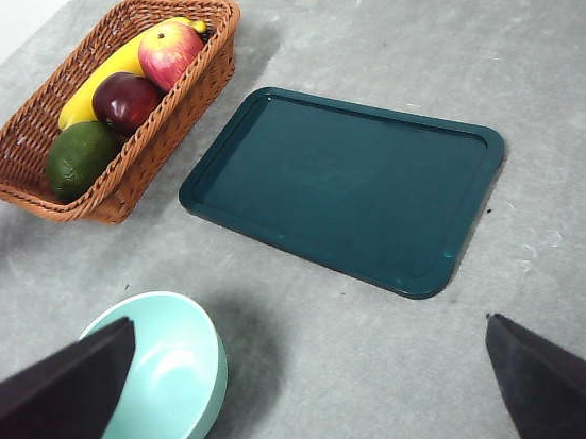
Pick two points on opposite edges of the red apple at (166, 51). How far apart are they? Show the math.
Real size ≈ 7.0 cm
Edges: (147, 76), (188, 24)
Apparent size = √((188 - 147)² + (76 - 24)²) = 66 px
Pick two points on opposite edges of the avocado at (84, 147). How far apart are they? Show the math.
Real size ≈ 7.9 cm
Edges: (51, 188), (104, 124)
Apparent size = √((104 - 51)² + (188 - 124)²) = 83 px
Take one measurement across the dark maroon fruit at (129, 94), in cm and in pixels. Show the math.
Real size ≈ 5.8 cm
Edges: (105, 123), (143, 78)
Apparent size = √((143 - 105)² + (123 - 78)²) = 59 px
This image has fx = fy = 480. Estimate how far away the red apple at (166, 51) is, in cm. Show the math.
Distance = focal length · real size / apparent size = 480 · 7.0 / 66 = 50.9 cm
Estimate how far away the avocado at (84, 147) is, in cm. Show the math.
Distance = focal length · real size / apparent size = 480 · 7.9 / 83 = 45.7 cm
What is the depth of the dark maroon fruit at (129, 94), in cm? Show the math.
Distance = focal length · real size / apparent size = 480 · 5.8 / 59 = 47.2 cm
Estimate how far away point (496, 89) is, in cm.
42.9
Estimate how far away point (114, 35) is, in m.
0.583
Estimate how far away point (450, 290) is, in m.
0.342
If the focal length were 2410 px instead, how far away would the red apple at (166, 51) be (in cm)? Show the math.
Distance = focal length · real size / apparent size = 2410 · 7.0 / 66 = 255.6 cm
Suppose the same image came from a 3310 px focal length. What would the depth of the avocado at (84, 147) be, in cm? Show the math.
Distance = focal length · real size / apparent size = 3310 · 7.9 / 83 = 315.0 cm
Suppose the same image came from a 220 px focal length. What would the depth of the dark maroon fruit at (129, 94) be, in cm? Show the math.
Distance = focal length · real size / apparent size = 220 · 5.8 / 59 = 21.6 cm
